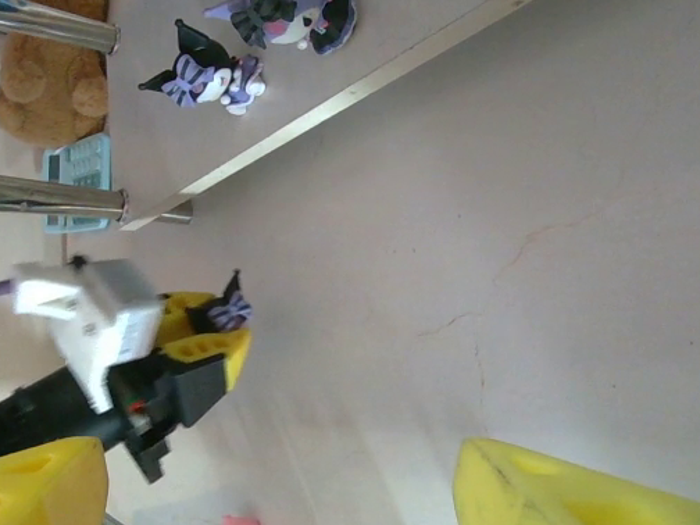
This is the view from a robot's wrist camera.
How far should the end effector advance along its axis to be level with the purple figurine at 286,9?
18.9 cm

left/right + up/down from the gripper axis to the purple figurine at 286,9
0.2 cm right / 6.7 cm up

